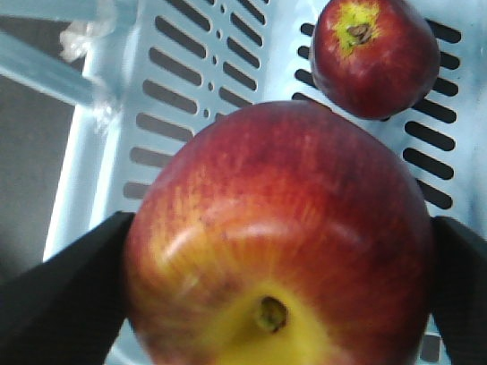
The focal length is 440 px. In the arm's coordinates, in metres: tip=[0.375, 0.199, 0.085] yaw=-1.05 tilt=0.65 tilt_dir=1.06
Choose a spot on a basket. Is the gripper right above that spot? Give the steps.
Basket: at (216, 42)
Spot straight below the gripper: (291, 245)
Error right in the picture ≈ -0.088 m
Error up in the picture ≈ 0.110 m
Picture right, in the arm's axes = (cos(yaw), sin(yaw)) = (cos(-1.05), sin(-1.05)) = (0.498, -0.867)
Picture up, in the arm's axes = (-sin(yaw), cos(yaw)) = (0.867, 0.498)
Move = error right * picture right + error up * picture up = -0.088 * (0.498, -0.867) + 0.110 * (0.867, 0.498) = (0.052, 0.131) m
Goal = tip + move = (0.375, 0.199) + (0.052, 0.131) = (0.427, 0.330) m
Length of the move = sqrt(0.052^2 + 0.131^2) = 0.141 m
Lined up (within 0.02 m)? 0.141 >= 0.02, so no
